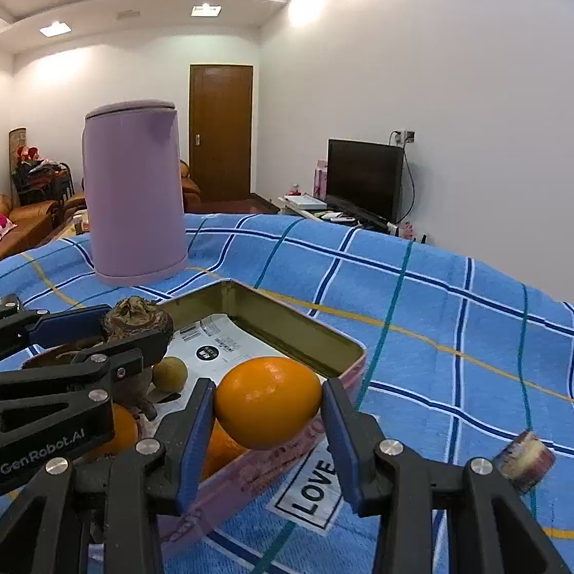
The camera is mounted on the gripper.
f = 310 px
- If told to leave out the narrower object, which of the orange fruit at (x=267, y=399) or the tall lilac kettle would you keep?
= the tall lilac kettle
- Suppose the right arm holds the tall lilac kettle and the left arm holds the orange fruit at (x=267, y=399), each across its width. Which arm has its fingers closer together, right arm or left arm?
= left arm
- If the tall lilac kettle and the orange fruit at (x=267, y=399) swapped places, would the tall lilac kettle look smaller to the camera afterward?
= no
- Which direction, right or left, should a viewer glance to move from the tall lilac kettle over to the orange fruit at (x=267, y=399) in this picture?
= right
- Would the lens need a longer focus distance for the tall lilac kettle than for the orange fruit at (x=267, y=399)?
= yes
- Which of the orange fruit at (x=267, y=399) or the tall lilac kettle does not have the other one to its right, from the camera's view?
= the orange fruit
